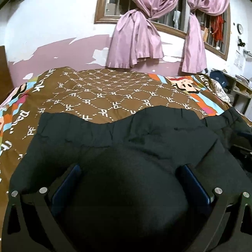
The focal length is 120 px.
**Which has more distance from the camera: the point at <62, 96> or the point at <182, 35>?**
The point at <182, 35> is deeper.

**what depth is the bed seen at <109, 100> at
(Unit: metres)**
0.412 m or so.

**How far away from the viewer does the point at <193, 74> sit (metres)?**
Roughly 1.045 m from the viewpoint.

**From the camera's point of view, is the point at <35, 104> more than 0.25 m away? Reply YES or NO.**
YES

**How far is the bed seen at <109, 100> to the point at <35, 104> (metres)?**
I'd say 0.328 m.

